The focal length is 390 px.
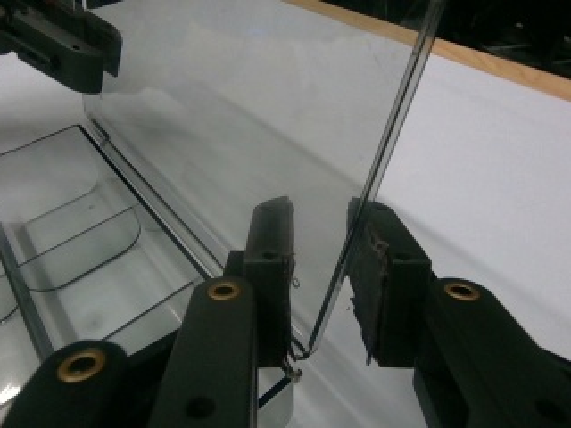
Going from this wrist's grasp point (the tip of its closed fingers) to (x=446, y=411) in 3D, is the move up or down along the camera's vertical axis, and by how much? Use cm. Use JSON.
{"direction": "down", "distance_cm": 2.6}

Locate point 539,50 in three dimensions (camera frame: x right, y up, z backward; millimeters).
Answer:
(992, 638, -1513)

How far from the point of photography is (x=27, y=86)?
1.124 ft

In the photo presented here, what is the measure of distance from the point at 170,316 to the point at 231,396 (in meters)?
0.13

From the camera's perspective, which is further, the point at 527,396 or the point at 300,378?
the point at 300,378

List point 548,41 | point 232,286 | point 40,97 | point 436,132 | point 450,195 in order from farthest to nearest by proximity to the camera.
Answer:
point 548,41 > point 40,97 > point 436,132 > point 450,195 > point 232,286

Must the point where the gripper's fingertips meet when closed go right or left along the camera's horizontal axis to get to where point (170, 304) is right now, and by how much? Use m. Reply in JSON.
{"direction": "left", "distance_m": 0.061}

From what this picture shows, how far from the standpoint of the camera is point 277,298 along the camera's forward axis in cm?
7.6

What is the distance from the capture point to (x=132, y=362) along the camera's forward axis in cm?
6.1

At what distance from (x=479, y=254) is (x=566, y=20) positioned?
1.70 metres

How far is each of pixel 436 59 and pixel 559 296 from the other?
9.64 inches

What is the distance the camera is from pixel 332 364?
0.16 metres

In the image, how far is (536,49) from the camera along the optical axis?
4.990 feet

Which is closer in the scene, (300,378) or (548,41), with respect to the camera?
(300,378)

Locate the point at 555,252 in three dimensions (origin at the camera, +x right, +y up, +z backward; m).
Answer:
(0.135, -0.019, -0.194)

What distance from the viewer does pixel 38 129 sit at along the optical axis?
0.29 metres

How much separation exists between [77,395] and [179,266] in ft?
0.47

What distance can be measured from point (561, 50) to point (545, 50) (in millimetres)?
110

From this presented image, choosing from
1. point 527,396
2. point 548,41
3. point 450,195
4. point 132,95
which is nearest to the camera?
point 527,396

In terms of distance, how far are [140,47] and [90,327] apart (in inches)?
4.97

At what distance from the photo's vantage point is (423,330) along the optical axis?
0.247ft

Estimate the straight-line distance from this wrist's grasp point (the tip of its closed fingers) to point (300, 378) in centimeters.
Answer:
7.3

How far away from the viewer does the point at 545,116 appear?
27.7 cm

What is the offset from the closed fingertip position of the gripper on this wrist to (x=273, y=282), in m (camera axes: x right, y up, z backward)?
(-0.010, -0.007, 0.037)

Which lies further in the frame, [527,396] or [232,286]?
[232,286]

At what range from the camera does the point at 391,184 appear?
23.4 cm

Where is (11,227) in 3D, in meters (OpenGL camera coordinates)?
(-0.156, -0.008, -0.217)
